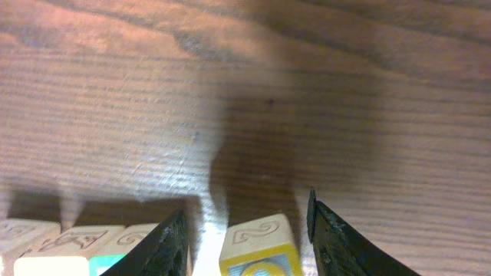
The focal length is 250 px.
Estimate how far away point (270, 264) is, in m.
0.091
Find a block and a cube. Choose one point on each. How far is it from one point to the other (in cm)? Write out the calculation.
Block: pixel (259, 253), depth ~ 9.3 cm
Cube: pixel (128, 238), depth ~ 11.1 cm
Difference in the image plane ~ 5.7 cm
Depth difference = 11.1 - 9.3 = 1.8 cm
Distance = sqrt(difference in the image plane**2 + depth difference**2) = sqrt(5.7**2 + 1.8**2) = 6.0 cm
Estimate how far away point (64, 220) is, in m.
0.126
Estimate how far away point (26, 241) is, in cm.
10.7
